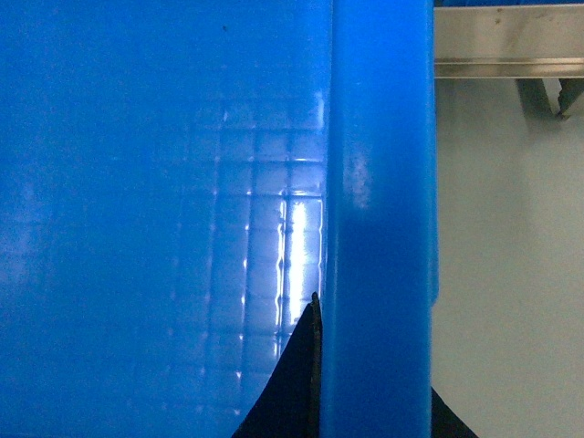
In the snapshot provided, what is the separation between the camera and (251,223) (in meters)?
0.217

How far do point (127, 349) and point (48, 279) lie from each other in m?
0.068

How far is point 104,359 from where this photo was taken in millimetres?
210

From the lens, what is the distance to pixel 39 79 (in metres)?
0.244

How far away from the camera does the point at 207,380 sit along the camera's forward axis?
205mm

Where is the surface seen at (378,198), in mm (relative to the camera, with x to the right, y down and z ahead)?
(14, -5, 62)

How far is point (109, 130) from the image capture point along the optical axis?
9.09 inches

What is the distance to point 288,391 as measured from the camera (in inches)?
2.55

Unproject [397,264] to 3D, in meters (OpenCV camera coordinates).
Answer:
(0.017, 0.006, 0.062)

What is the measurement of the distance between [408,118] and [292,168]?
0.521 ft

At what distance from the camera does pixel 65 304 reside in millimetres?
218

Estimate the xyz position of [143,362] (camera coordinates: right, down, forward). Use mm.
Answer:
(-88, 78, 207)

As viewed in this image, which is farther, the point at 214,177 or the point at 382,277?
the point at 214,177

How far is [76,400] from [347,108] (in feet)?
0.765

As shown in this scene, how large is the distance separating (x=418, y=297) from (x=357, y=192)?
0.020m

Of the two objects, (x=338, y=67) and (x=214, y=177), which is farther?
(x=214, y=177)

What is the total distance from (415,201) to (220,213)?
170 millimetres

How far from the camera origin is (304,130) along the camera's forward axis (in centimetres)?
22.3

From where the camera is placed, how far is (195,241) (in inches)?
8.48

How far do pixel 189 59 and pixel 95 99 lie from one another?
2.61 inches

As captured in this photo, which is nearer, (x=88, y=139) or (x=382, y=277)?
(x=382, y=277)
